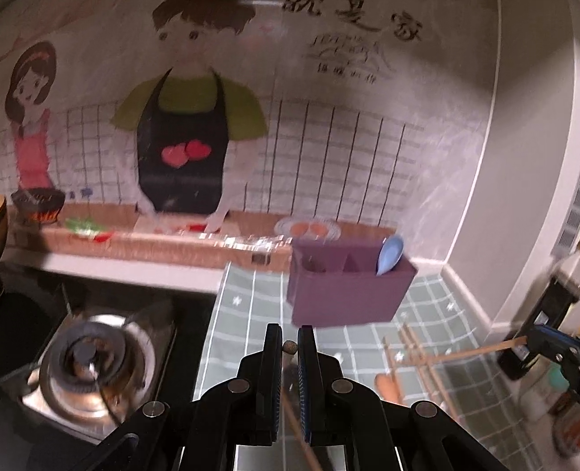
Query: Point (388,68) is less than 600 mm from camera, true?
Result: yes
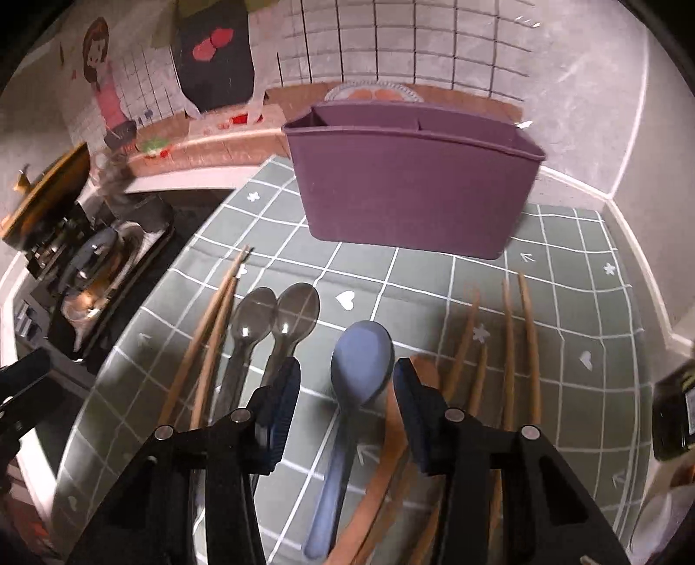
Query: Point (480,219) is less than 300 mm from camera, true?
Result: yes
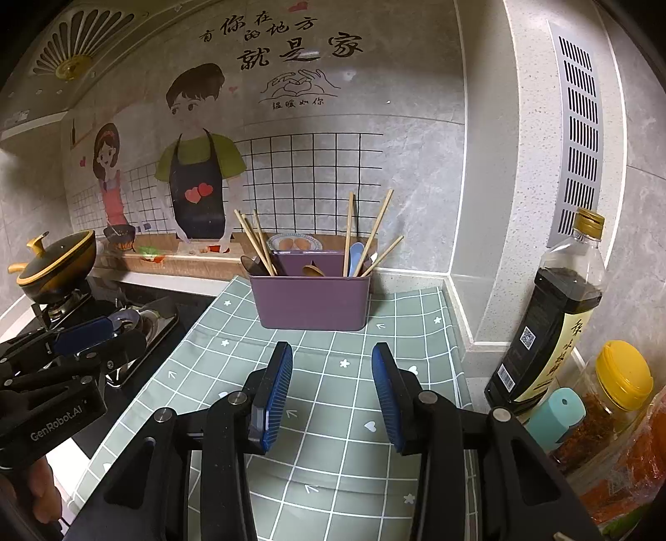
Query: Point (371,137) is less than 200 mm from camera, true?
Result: no
